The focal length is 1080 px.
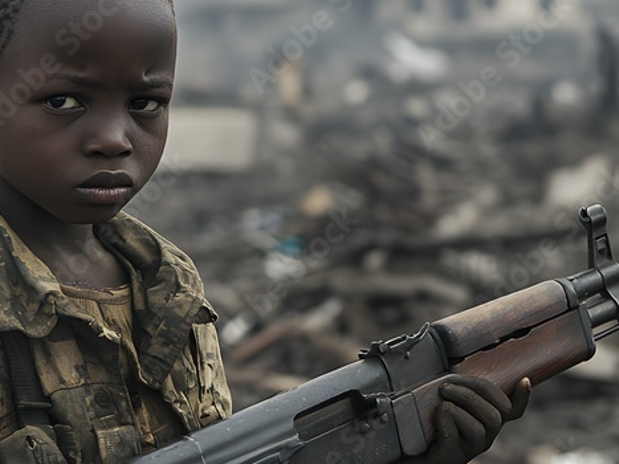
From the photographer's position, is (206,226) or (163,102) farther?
(206,226)

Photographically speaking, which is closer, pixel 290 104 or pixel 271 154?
pixel 271 154

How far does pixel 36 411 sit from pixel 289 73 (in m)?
29.0

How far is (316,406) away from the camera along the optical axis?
171 cm

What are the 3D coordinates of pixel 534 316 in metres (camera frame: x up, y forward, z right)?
(-0.16, 2.07, 0.44)

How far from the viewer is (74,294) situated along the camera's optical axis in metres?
1.52

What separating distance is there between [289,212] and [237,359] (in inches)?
268

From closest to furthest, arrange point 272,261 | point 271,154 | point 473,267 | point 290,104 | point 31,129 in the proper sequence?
point 31,129
point 473,267
point 272,261
point 271,154
point 290,104

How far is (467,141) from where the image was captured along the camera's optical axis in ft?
73.6

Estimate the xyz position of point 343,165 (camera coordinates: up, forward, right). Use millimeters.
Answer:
(899, 14674, 470)

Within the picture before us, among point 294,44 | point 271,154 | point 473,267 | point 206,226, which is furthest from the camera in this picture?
point 294,44

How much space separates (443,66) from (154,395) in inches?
1558

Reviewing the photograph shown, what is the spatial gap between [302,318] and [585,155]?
1100cm

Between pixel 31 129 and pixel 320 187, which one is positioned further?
pixel 320 187

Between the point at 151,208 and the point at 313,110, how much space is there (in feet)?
44.6

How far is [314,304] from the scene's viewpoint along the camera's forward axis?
8.63m

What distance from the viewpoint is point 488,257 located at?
9.38 m

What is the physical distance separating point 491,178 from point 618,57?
5441 mm

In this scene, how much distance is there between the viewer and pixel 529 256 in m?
9.93

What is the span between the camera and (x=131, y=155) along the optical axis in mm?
1447

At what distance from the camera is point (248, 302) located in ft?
29.9

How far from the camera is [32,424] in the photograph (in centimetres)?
143

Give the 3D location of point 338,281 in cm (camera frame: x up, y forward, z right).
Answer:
(-39, 840, 23)
